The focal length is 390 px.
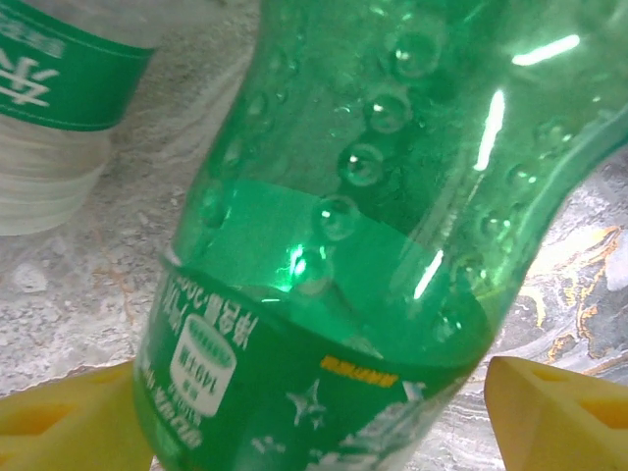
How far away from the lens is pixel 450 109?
0.086 metres

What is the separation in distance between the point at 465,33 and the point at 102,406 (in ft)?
0.338

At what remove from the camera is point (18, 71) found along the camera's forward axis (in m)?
0.059

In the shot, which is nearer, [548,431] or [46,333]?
[548,431]

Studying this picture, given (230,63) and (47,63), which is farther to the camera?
(230,63)

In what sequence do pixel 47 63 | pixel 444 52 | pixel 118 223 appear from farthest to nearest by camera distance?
pixel 118 223 → pixel 444 52 → pixel 47 63

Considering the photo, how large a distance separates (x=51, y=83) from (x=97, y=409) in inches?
2.20

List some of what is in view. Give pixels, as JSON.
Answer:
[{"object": "green bottle", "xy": [343, 245]}]

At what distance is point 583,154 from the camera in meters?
0.095

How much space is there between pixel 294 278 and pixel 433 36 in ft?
0.198

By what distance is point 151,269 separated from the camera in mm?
115

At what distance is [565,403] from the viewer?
0.066 metres

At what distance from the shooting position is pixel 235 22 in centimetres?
9.0

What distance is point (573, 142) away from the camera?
9.3 cm

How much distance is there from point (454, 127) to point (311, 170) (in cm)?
3.4

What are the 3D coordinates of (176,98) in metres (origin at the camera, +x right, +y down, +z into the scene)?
(-0.036, -0.035, 0.097)

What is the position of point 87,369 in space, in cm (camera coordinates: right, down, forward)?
(-7.9, 4.6, 13.0)

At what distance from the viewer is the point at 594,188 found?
0.324 feet
